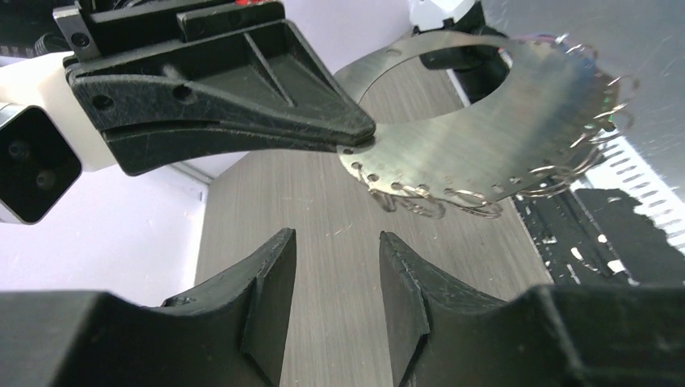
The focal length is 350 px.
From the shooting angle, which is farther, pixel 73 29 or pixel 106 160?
pixel 106 160

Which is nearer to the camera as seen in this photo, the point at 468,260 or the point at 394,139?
the point at 394,139

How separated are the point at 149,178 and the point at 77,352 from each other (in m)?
1.008

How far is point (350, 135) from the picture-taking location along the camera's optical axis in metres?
0.140

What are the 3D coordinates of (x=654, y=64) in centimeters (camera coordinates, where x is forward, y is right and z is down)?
(38.7, 35.0, -14.7)

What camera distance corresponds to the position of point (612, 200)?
1.167ft

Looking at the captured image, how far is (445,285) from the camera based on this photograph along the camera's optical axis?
0.086 metres

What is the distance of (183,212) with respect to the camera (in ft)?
3.112

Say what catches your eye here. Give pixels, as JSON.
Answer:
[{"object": "keyring", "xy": [484, 154]}]

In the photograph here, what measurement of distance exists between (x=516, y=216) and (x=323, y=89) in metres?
0.343

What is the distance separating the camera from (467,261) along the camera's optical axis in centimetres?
42.9

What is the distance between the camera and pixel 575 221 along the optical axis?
37.1cm

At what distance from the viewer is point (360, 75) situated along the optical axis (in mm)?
184

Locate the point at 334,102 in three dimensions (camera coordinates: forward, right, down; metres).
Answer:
(0.152, -0.004, -0.040)

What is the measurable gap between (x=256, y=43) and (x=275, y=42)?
0.033 ft

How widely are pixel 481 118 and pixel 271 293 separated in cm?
11.4

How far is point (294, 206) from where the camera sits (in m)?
0.707

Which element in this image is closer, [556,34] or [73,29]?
[73,29]
